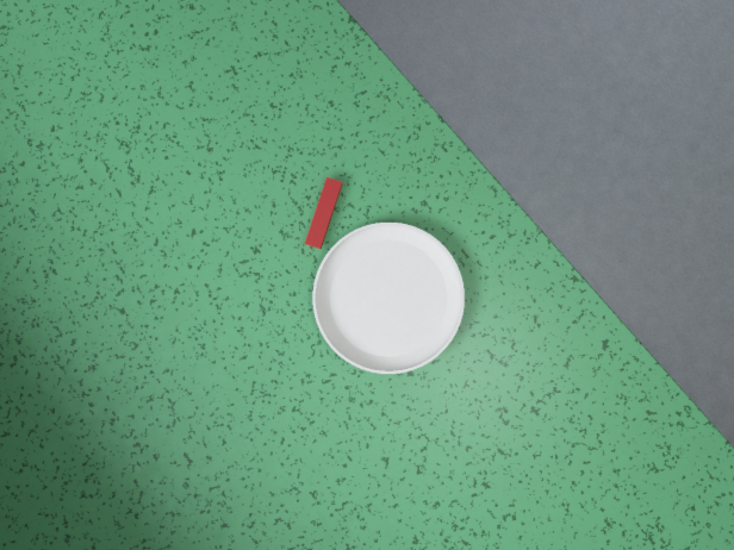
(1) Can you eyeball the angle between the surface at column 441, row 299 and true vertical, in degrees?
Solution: 89
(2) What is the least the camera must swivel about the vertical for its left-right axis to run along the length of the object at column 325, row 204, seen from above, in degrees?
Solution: 72
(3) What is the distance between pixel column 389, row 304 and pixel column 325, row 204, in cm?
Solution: 15.5
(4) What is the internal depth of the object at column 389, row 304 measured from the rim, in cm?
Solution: 1.7
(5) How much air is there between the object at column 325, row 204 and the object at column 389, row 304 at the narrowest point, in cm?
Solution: 1.3
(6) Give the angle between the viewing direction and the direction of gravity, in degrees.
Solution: 5
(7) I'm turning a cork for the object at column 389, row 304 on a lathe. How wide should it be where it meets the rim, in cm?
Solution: 18.8
